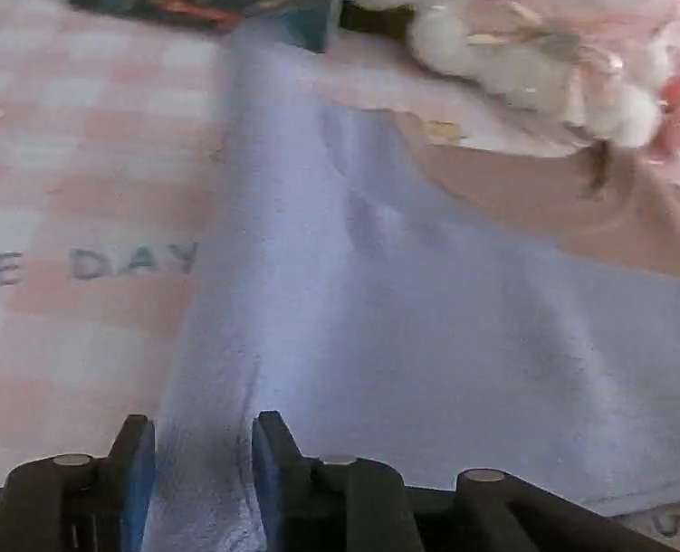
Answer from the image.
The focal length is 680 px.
Q: does pixel [516, 293] sit further than 460mm away from the lens
A. No
B. Yes
A: A
Q: Looking at this photo, what's the depth of pixel [186, 23]?
A. 698mm
B. 364mm
A: B
Q: Which object lies further away from the lens, pixel [1, 388] or pixel [125, 281]?
A. pixel [125, 281]
B. pixel [1, 388]
A: A
Q: Find the real distance, not the image one, between pixel [125, 281] and pixel [1, 388].
A. 37mm
B. 61mm
A: B
Q: How far are pixel [516, 293] and pixel [557, 145] from each other?
A. 153mm
B. 73mm
A: A
Q: what is distance of pixel [402, 41] to the camera
A. 402mm
B. 224mm
C. 125mm
D. 69mm
A: A
Q: Estimate the distance between the camera and pixel [557, 145].
A. 514mm
B. 261mm
C. 366mm
A: C
Q: Please report the distance between the lens and pixel [507, 261].
A. 431mm
B. 263mm
C. 707mm
D. 160mm
A: B
